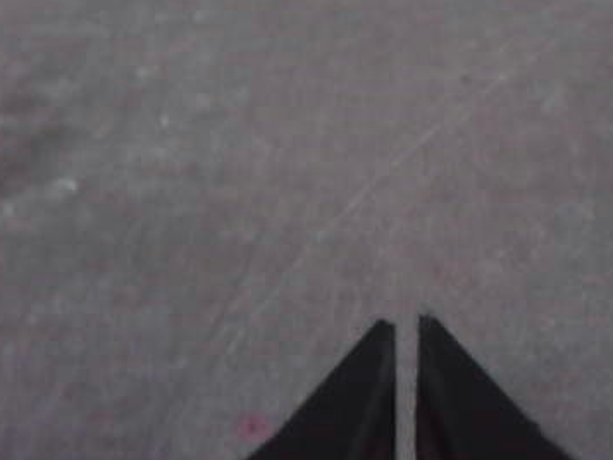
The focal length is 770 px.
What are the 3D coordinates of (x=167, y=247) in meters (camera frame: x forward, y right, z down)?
(0.332, -0.056, 0.007)

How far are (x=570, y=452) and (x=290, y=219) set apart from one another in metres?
0.15

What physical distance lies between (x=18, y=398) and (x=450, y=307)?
0.15m

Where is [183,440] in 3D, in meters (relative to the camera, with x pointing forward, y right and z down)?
(0.257, -0.037, 0.065)

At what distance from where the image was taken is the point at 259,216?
13.56 inches

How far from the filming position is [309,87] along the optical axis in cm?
43.6

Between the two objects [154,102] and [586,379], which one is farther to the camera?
[154,102]

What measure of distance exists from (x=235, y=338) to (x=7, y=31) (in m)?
0.32

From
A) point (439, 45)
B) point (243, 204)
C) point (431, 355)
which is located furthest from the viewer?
point (439, 45)

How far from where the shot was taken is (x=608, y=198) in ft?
1.12

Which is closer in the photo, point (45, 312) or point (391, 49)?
point (45, 312)

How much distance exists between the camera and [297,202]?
0.35m

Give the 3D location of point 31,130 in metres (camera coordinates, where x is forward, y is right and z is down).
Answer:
(0.410, -0.137, -0.051)

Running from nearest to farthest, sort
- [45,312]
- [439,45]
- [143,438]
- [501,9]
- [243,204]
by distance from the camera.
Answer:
1. [143,438]
2. [45,312]
3. [243,204]
4. [439,45]
5. [501,9]

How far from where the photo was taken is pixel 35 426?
0.870 feet

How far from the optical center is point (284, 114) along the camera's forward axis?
413 millimetres

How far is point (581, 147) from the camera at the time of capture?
1.233 ft

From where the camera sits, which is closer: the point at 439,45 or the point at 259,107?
the point at 259,107

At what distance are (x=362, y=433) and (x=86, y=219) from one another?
0.28 meters

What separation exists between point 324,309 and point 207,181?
3.99 inches

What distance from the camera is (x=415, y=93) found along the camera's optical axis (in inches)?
16.70

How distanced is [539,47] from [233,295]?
0.27m

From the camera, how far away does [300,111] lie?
0.42 meters
